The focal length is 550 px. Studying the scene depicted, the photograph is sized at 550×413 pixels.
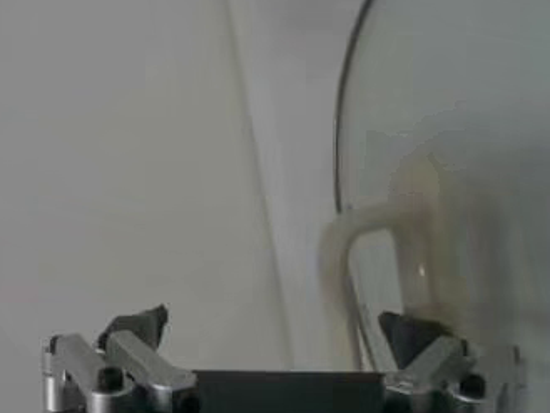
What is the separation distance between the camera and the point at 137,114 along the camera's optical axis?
531mm

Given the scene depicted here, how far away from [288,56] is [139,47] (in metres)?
0.191

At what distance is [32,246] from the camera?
0.517 m

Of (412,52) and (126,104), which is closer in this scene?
(412,52)

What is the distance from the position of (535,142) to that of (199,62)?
0.400 m

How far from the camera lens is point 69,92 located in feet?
1.692

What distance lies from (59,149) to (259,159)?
0.194 metres

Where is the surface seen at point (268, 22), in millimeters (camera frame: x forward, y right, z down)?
(438, -6, -148)

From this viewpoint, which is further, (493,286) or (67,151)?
(67,151)

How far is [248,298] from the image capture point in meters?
0.565

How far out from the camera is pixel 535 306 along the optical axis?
0.218 m

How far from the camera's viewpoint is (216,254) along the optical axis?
1.822ft

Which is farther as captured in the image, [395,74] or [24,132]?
[24,132]

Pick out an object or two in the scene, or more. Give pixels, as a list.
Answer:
- handle [336,263]

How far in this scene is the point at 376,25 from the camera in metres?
0.280

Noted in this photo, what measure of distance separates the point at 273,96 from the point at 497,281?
264mm

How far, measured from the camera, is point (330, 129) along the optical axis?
36.7 centimetres

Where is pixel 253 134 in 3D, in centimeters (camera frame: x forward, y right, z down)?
(54.8, -2.2, -7.2)
